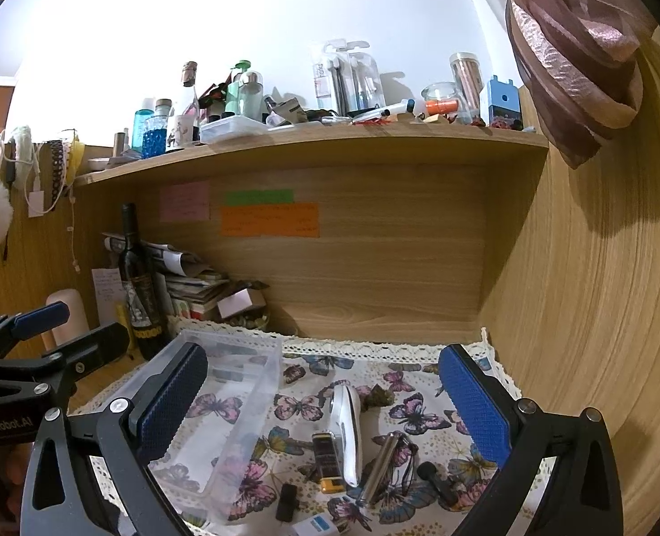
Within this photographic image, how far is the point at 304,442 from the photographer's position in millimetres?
276

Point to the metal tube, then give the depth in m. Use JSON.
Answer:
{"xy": [381, 471], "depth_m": 0.226}

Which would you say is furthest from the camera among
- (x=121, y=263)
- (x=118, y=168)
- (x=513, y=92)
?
(x=121, y=263)

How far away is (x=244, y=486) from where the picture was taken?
205 millimetres

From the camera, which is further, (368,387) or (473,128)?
(368,387)

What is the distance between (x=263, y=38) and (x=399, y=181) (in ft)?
1.474

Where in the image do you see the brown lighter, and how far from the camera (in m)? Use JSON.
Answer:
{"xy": [327, 462], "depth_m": 0.236}

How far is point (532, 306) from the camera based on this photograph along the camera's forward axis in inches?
11.00

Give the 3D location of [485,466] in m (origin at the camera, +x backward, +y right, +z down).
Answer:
(-0.209, 0.172, 0.215)

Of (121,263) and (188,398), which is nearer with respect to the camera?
(188,398)

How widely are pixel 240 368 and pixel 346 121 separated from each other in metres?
0.377

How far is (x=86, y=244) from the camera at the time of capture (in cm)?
40.7

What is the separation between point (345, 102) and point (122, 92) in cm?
70.0

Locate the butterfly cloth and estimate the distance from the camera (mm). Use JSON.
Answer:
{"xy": [419, 377], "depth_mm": 396}

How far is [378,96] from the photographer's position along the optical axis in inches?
16.12

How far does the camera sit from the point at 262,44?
17.80 inches

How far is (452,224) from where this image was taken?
18.37 inches

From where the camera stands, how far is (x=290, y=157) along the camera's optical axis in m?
0.374

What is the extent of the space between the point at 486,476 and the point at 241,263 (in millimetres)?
553

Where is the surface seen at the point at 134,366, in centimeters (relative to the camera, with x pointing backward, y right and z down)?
(-40.1, -36.4, 18.5)

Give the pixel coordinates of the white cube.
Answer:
(318, 534)
